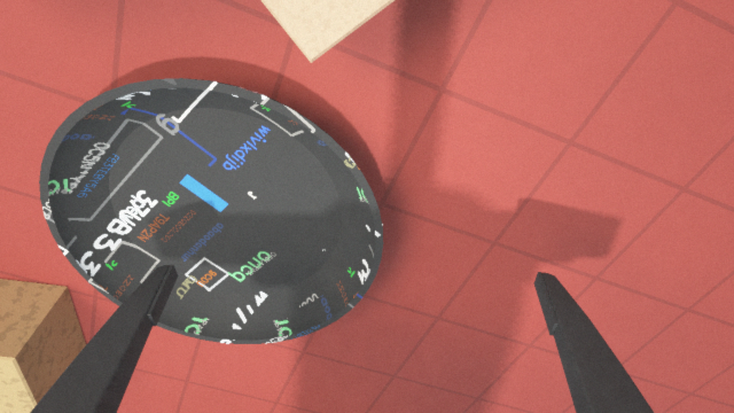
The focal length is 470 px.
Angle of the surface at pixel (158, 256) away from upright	89°
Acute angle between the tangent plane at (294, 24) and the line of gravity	89°
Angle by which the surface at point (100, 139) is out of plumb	47°
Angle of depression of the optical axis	54°
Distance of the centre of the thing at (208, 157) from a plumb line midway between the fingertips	4.8 centimetres
